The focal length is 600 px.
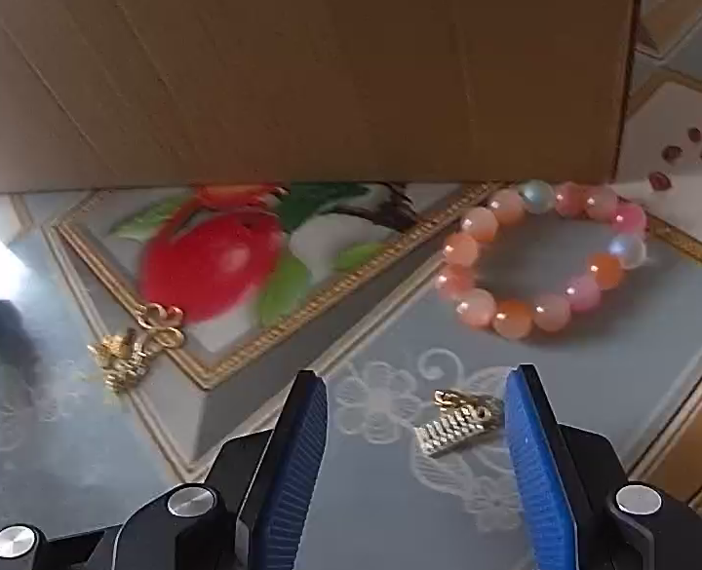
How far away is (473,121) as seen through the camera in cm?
15.3

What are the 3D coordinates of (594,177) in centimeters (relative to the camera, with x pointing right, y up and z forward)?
(7.1, 3.1, 16.2)

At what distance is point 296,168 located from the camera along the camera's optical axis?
7.31 inches

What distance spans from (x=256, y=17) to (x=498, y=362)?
10.4cm

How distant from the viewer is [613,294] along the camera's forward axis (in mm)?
145

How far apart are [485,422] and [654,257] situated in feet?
0.211

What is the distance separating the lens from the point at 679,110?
169 millimetres

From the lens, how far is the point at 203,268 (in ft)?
0.611

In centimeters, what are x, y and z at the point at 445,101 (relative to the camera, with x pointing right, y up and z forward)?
(2.4, 4.7, 14.9)

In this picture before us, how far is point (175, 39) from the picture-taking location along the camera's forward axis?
0.473ft

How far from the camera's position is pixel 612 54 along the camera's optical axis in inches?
4.84

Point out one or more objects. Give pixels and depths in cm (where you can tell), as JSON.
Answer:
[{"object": "open cardboard box", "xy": [284, 13], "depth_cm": 13.2}, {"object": "pink bead bracelet", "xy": [542, 261]}]

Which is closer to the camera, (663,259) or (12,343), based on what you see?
(663,259)

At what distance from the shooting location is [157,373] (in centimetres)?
17.0

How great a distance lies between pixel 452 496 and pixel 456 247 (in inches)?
2.59

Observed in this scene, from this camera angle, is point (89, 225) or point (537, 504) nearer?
point (537, 504)

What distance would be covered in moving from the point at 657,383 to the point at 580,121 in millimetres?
70

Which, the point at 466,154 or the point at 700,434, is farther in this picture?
the point at 466,154
